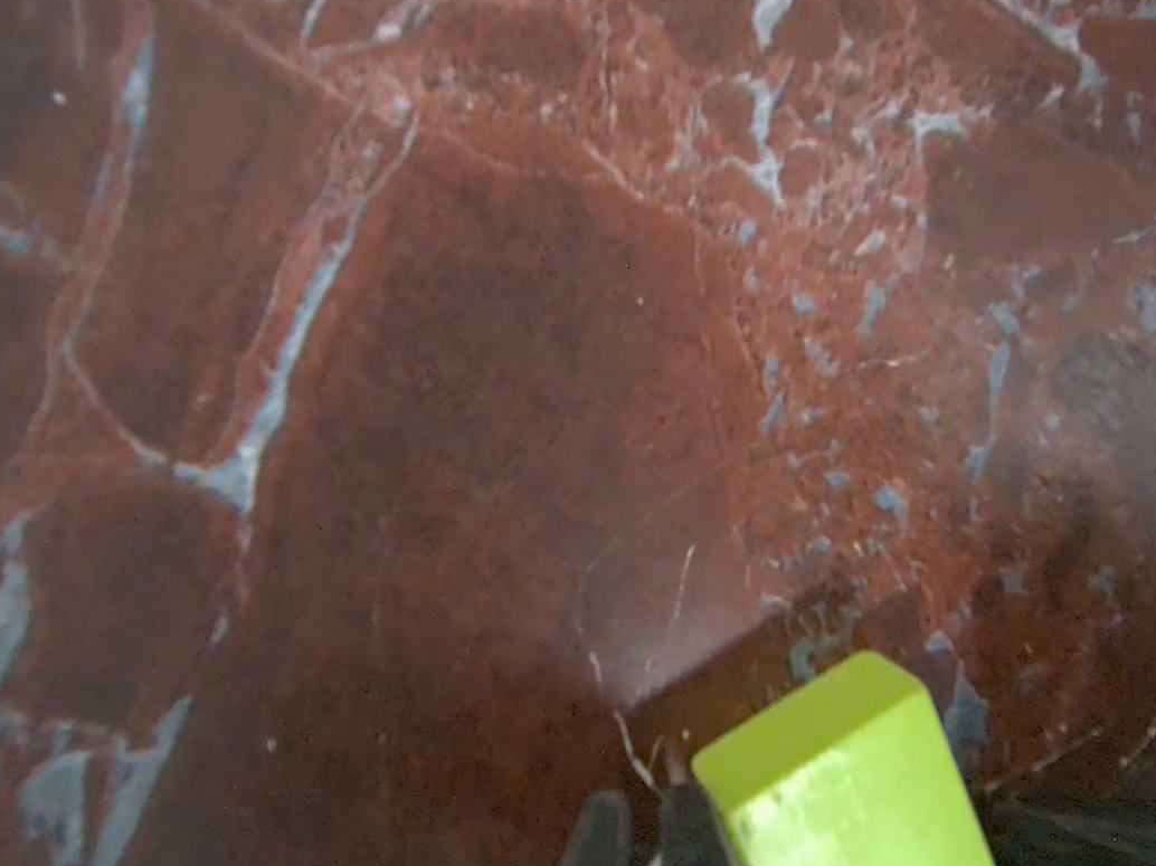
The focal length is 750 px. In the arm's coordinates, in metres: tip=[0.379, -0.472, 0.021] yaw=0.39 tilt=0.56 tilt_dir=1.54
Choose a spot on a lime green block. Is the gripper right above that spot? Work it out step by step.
Lime green block: at (835, 788)
Where the gripper would land: (637, 808)
Offset right in the image ≈ 0.021 m
Offset up in the image ≈ 0.008 m
Image right, in the arm's axes = (cos(yaw), sin(yaw)) = (cos(0.39), sin(0.39)) = (0.925, 0.380)
Image up, in the arm's axes = (-sin(yaw), cos(yaw)) = (-0.380, 0.925)
Move = offset right × image right + offset up × image up = 0.021 × (0.925, 0.380) + 0.008 × (-0.380, 0.925) = (0.016, 0.015) m
Target = tip + move = (0.379, -0.472) + (0.016, 0.015) = (0.395, -0.457) m
Distance to move = √(0.016² + 0.015²) = 0.022 m
Lined up (within 0.02 m)? 0.022 ≥ 0.02, so no
